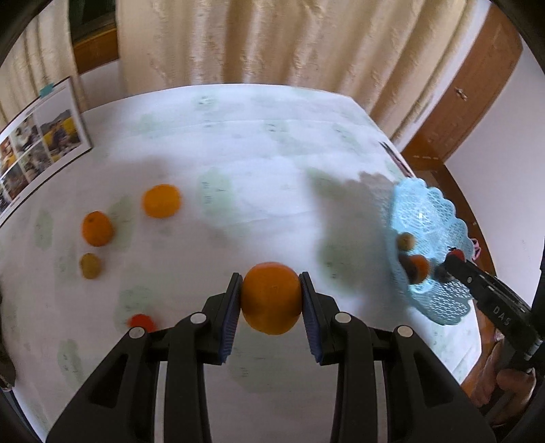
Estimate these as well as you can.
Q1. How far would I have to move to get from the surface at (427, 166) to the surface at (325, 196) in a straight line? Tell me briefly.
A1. approx 215.2 centimeters

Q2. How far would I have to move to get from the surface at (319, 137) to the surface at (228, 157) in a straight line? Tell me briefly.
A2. approx 16.5 centimeters

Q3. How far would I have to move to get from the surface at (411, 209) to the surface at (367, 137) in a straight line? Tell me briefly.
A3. approx 18.6 centimeters

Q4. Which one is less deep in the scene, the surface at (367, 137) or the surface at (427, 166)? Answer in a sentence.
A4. The surface at (367, 137) is closest.

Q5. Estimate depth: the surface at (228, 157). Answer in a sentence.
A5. I'd estimate 27.2 centimeters.

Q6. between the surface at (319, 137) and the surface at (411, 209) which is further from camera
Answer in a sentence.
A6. The surface at (319, 137) is the more distant one.

